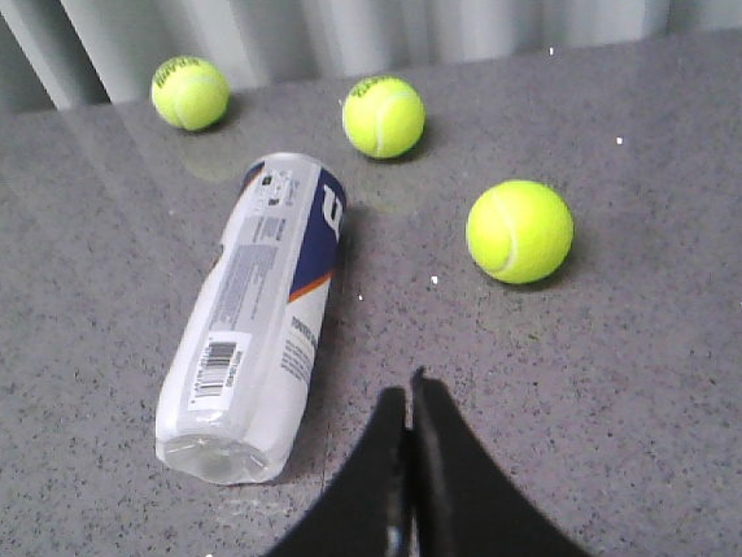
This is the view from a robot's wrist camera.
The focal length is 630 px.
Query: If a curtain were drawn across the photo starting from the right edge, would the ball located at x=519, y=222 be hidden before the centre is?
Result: Yes.
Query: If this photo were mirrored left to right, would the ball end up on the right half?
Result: No.
